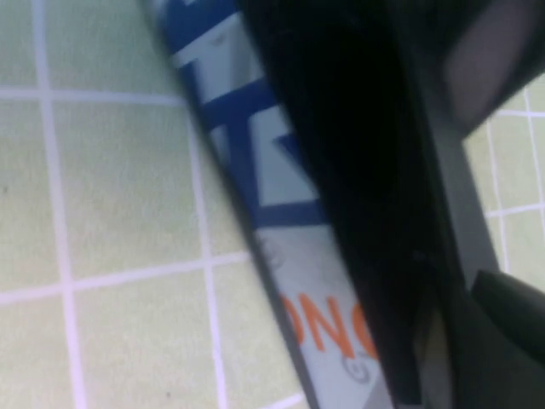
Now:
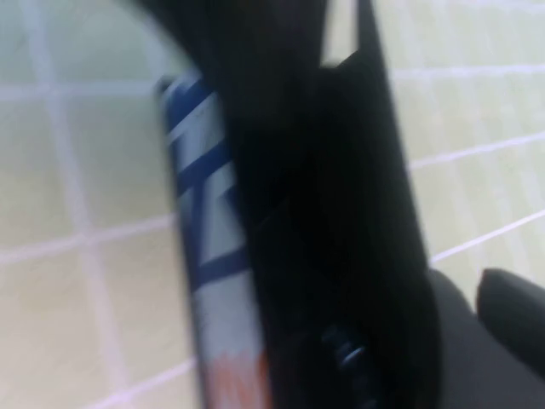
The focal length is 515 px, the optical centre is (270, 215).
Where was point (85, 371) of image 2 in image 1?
[172, 232]
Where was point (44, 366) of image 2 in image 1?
[134, 218]
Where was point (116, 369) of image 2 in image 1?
[200, 238]
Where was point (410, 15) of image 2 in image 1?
out of view
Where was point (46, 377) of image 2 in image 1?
[135, 229]
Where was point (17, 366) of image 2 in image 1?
[109, 211]
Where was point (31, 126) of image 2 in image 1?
out of view
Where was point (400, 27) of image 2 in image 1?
out of view
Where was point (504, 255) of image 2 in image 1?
out of view
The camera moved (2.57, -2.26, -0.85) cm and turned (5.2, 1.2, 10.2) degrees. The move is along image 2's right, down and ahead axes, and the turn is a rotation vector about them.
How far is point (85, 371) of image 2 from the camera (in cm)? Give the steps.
Match in image 1: (172, 232)
Lens distortion: small
Without the rotation = (172, 232) rotated by (-5.2, -1.2, -10.2) degrees = (169, 297)
Parallax in x = 169 - 85 = 84 px
Pixels from centre = 169 - 270 = -101 px
Depth = (focal length × move right - pixels from centre × move ahead) / parallax = (515 × 2.57 - (-101) × (-0.85)) / 84 = (1323.55 - 85.85) / 84 = 1237.7 / 84 = 14.7 cm
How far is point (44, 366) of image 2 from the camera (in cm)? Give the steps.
Match in image 1: (134, 218)
Lens distortion: small
Without the rotation = (134, 218) rotated by (-5.2, -1.2, -10.2) degrees = (128, 290)
Parallax in x = 128 - 44 = 84 px
Pixels from centre = 128 - 270 = -142 px
Depth = (focal length × move right - pixels from centre × move ahead) / parallax = (515 × 2.57 - (-142) × (-0.85)) / 84 = (1323.55 - 120.7) / 84 = 1202.85 / 84 = 14.3 cm
